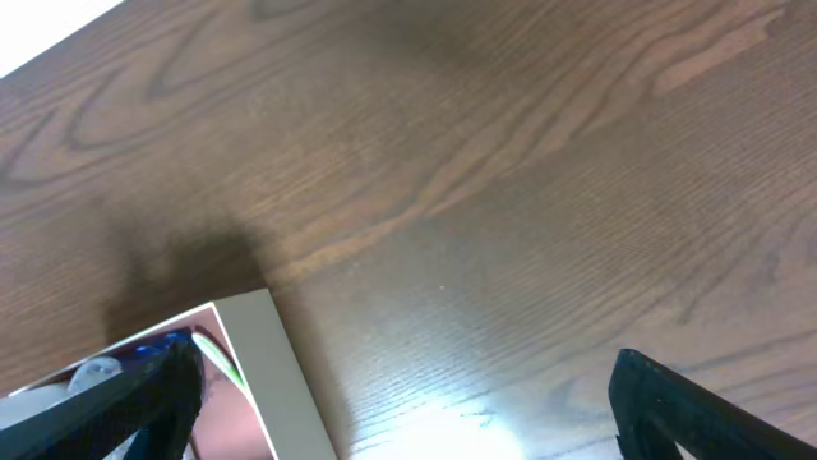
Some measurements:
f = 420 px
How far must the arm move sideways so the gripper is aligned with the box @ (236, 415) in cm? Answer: left 16 cm
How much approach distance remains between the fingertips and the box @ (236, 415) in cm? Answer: 21 cm
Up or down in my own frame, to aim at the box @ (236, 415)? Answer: down
